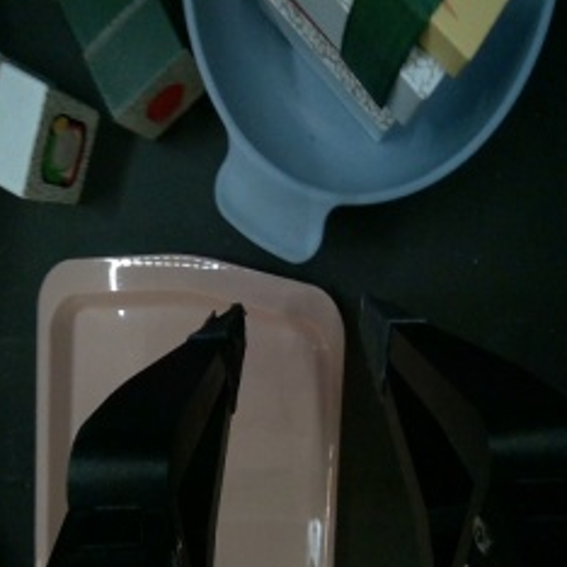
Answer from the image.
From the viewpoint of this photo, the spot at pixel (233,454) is 19.3 centimeters away.
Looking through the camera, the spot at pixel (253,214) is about 13.3 centimeters away.
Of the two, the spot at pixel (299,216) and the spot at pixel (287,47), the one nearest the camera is the spot at pixel (299,216).
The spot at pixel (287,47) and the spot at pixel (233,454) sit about 14.8 centimeters from each other.
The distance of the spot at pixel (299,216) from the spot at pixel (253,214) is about 1.6 centimeters.
